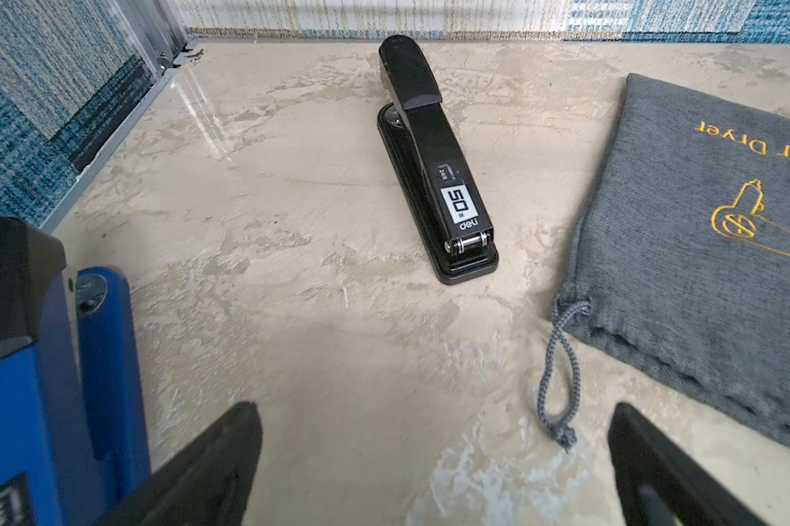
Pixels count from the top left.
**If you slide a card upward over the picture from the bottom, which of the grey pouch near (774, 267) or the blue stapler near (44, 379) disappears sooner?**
the blue stapler

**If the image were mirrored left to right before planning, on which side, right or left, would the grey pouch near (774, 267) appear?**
left

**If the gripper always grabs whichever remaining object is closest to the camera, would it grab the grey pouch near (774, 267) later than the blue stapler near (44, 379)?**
yes

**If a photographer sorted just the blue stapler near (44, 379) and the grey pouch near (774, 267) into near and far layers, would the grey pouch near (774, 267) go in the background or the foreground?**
the background

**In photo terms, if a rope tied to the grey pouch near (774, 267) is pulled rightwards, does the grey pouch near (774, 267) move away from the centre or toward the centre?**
away from the centre

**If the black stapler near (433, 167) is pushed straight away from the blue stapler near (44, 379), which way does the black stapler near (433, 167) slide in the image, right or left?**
right

